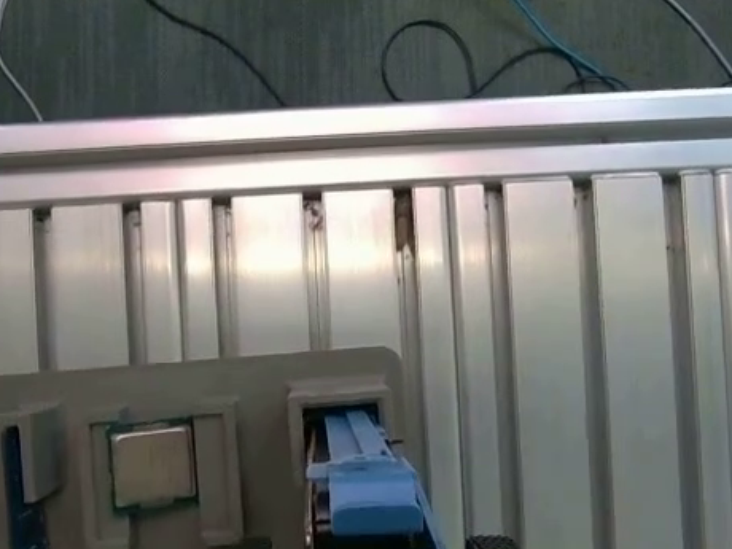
the square processor chip at (x=150, y=465) further from lens than the slatted metal table at (x=589, y=328)
Return JSON.
=> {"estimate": false}
point (x=86, y=236) further from lens than the blue memory stick at (x=16, y=529)
Return JSON.
=> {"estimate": true}
point (x=435, y=532) further from lens than point (x=258, y=144)
Return JSON.
=> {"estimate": false}
point (x=209, y=53) further from lens than point (x=241, y=312)
Return JSON.
=> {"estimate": true}
